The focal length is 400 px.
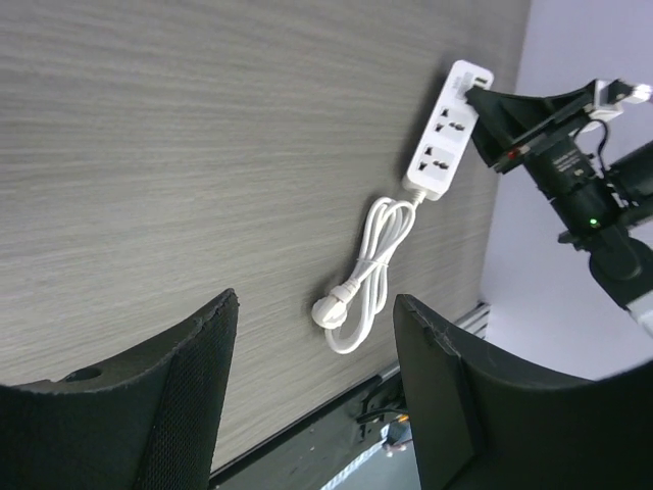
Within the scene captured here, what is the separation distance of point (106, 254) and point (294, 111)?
0.591ft

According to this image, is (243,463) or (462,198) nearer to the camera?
(243,463)

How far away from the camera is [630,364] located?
0.663m

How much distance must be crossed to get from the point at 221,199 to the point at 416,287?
13.61 inches

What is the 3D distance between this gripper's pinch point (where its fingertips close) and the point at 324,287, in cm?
26.6

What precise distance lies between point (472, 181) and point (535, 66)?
0.795ft

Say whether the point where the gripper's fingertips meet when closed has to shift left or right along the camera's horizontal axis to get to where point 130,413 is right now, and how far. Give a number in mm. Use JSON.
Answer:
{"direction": "left", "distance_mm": 28}

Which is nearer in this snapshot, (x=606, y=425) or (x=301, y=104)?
(x=606, y=425)

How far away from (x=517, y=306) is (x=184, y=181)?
70.7 cm

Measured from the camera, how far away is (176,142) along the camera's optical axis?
264 mm

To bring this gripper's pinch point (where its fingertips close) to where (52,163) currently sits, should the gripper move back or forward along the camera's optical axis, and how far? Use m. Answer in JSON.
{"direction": "forward", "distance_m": 0.068}

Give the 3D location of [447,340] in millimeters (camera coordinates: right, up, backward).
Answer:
(28, -22, -95)

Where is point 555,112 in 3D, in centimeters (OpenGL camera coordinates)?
(24.4, 14.4, -42.4)

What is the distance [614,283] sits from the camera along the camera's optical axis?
0.405 meters

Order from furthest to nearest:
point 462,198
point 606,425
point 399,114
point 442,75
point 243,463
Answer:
point 462,198
point 442,75
point 399,114
point 243,463
point 606,425

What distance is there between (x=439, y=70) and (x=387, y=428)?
493mm

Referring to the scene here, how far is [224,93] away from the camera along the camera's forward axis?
0.923 ft

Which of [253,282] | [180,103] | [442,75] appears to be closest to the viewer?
[180,103]

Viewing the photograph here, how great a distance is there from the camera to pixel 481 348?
9.0 centimetres

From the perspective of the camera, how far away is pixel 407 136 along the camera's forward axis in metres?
0.458

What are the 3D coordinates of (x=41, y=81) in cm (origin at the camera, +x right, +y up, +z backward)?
(-14.8, 8.6, -20.5)

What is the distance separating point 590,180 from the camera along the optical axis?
41.9cm

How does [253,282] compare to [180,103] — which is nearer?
[180,103]

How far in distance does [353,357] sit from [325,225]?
186mm

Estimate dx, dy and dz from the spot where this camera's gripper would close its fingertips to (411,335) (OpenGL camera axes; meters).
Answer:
(0.028, -0.008, 0.030)

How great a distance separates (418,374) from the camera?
11.2 centimetres

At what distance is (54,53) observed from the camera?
20.6 centimetres
